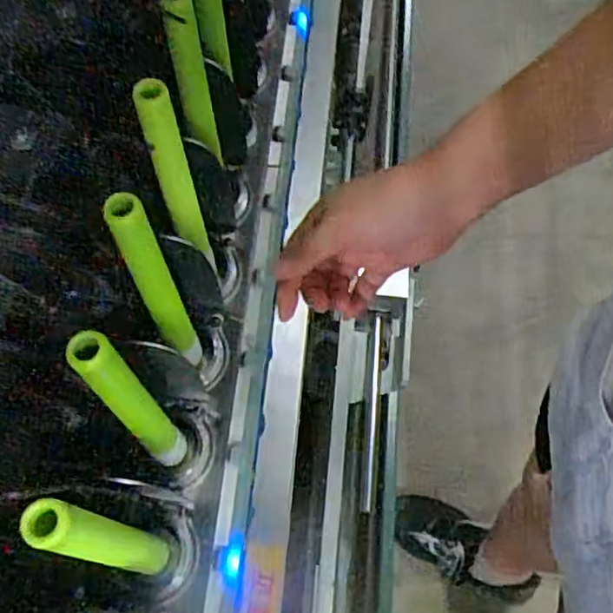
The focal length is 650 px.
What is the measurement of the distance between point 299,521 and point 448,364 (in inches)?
22.98

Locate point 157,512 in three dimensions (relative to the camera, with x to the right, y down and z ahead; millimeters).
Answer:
(-101, 139, 436)

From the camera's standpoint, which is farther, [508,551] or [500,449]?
[500,449]

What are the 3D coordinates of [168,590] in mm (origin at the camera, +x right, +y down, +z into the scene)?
(-91, 187, 425)

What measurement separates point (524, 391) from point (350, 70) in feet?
2.774

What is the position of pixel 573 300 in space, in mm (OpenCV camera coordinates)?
(599, -13, 1450)

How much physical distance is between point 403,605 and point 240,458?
0.869m

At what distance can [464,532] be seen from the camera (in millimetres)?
1097

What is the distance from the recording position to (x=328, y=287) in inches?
17.47

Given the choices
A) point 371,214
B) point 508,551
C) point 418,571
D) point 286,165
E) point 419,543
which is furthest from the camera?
point 418,571

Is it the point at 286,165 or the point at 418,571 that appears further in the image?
the point at 418,571

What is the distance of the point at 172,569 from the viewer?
0.431 metres

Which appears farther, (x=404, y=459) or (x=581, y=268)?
(x=581, y=268)

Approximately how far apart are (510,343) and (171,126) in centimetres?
117.2

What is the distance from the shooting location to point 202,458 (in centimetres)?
46.0

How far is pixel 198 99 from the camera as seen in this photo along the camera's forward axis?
17.28 inches

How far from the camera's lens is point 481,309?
1.398m

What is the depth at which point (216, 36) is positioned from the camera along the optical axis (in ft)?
1.615

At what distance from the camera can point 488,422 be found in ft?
4.394

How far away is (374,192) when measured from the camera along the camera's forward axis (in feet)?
1.229

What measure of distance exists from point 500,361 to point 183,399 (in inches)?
41.18

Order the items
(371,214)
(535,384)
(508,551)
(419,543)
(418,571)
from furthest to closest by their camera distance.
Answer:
(535,384) → (418,571) → (419,543) → (508,551) → (371,214)

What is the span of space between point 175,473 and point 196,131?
0.242 m
